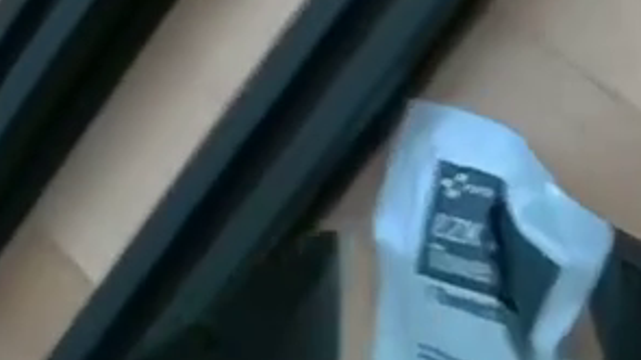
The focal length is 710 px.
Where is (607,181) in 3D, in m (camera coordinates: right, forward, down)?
(0.049, 0.116, 0.000)

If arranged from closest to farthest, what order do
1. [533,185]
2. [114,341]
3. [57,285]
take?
[533,185]
[114,341]
[57,285]

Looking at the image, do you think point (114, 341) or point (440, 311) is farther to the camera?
point (114, 341)

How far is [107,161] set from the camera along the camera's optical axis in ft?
0.51

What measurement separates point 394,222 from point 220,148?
0.111 ft

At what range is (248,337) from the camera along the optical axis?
0.240 feet

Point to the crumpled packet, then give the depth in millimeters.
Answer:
(566, 254), 102 millimeters

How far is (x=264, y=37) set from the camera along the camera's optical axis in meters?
0.14

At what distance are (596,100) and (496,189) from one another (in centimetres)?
2.6

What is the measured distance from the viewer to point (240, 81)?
144 mm

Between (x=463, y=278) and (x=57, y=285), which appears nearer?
(x=463, y=278)

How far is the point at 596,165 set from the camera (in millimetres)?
117

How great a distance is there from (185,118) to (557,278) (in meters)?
0.08

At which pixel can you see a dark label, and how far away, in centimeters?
(481, 285), 11.1 centimeters

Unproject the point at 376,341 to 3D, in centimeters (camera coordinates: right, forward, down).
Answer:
(1.0, 12.7, 2.9)

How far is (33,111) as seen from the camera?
15.3 cm

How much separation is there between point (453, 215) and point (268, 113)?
37 millimetres

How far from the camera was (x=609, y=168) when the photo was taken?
0.12 m

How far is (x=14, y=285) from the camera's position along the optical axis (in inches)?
6.46
